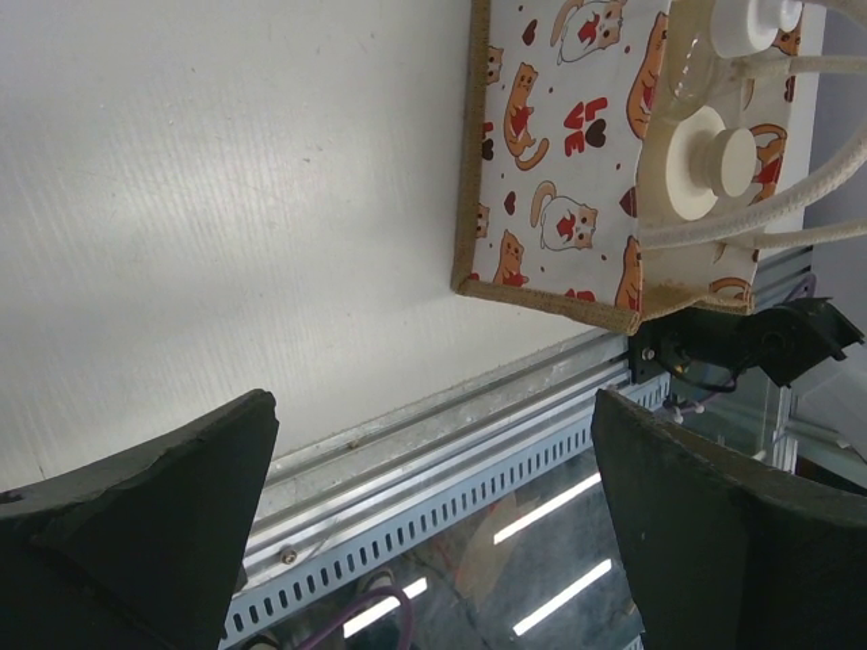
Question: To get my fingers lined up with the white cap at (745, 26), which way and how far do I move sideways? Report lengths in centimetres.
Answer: Probably 14.2 centimetres right.

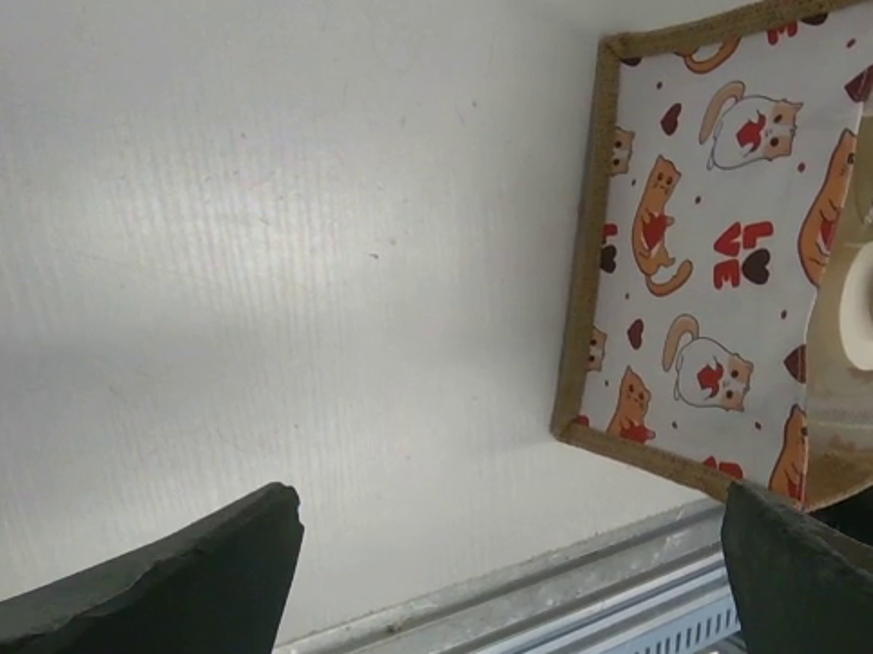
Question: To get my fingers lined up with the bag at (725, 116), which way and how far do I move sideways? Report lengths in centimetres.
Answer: Probably 9.2 centimetres right.

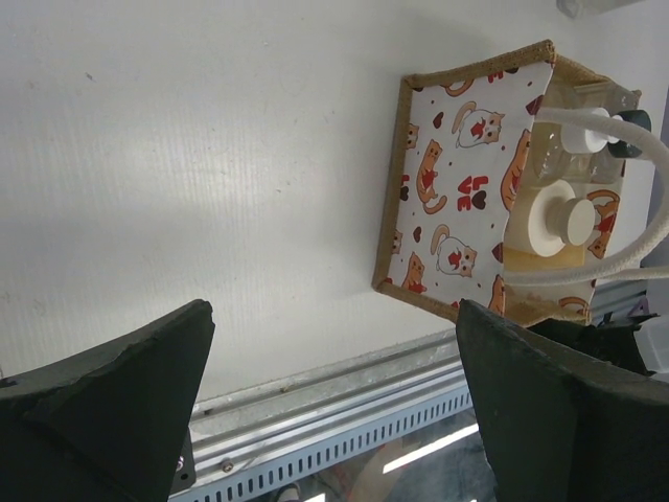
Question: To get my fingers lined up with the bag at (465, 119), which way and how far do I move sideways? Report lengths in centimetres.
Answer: Probably 10.6 centimetres right.

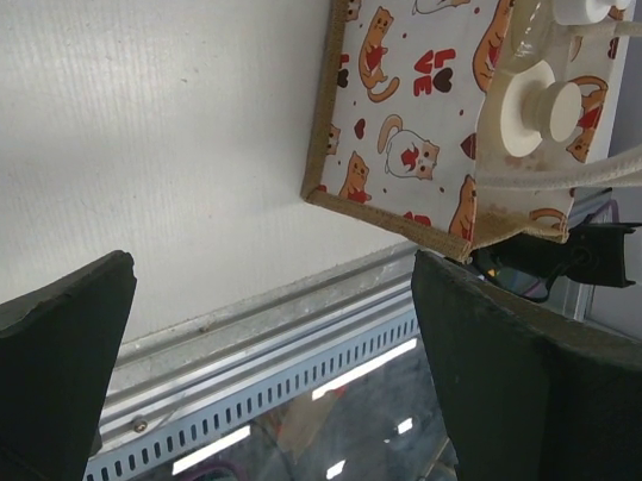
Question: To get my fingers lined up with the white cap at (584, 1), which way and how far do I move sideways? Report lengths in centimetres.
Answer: Probably 16.2 centimetres right.

